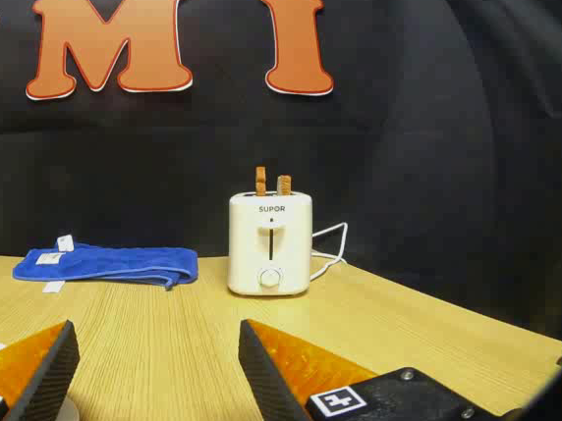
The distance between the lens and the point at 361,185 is 73.9 centimeters.
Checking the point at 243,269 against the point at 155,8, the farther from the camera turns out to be the point at 155,8.
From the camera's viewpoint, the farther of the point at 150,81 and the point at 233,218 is the point at 150,81.
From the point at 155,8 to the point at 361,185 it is 66.5 centimeters.
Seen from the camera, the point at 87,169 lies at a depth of 58.5 centimeters.
